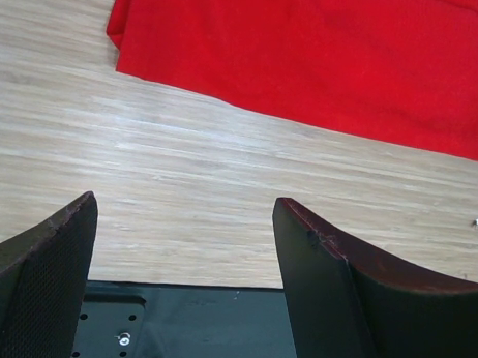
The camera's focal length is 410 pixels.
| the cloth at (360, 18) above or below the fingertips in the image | Above. |
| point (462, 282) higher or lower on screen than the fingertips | Lower. |
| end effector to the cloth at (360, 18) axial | 19 cm. |
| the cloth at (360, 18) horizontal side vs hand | Right. |
